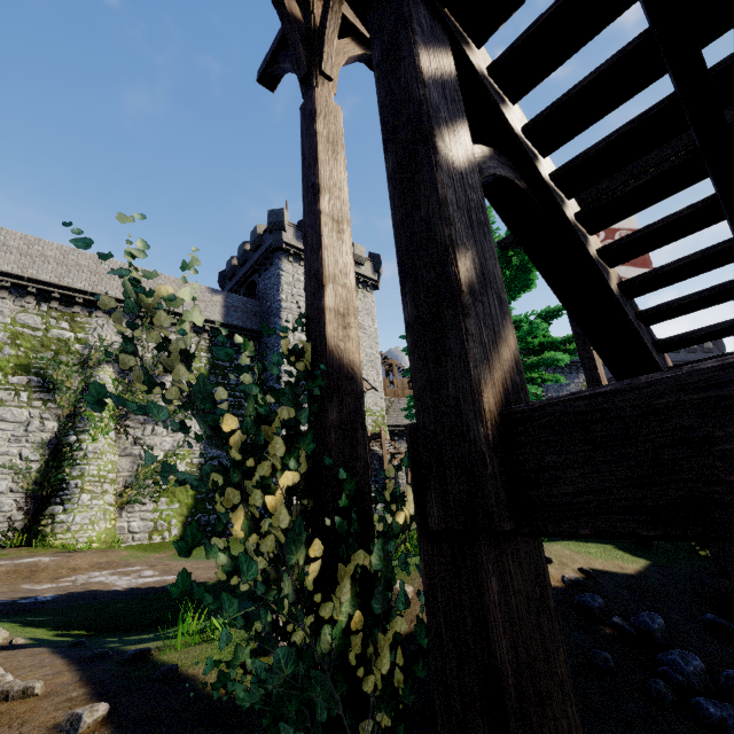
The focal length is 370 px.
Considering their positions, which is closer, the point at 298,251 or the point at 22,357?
the point at 22,357

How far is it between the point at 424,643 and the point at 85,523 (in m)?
21.4

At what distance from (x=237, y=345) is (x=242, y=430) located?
2646 centimetres

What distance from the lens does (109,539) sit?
18141 millimetres

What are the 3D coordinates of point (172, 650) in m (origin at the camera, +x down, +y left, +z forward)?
(2.92, 2.00, 3.77)

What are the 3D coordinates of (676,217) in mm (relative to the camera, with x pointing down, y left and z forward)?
(-1049, -2166, 2572)

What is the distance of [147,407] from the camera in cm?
193

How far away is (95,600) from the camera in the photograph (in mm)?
8836

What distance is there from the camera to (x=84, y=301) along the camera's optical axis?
2108 cm

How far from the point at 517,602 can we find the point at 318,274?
7.69ft

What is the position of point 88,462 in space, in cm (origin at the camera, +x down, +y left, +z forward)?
(477, 1384, 1827)

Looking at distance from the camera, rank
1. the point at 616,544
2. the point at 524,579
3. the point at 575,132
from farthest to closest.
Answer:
the point at 616,544
the point at 575,132
the point at 524,579

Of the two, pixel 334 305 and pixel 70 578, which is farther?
pixel 70 578

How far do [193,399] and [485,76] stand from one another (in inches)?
104

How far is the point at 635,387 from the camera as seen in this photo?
3.12 ft

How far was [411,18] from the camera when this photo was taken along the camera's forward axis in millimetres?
1806

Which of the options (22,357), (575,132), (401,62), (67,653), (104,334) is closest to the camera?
(401,62)

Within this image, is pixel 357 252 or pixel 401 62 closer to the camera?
pixel 401 62

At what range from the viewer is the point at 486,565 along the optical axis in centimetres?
113

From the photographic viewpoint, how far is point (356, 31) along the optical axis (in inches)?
171

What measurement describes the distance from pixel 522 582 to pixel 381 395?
29502 mm

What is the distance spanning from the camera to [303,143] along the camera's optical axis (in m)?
3.38

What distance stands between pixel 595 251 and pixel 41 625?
410 inches
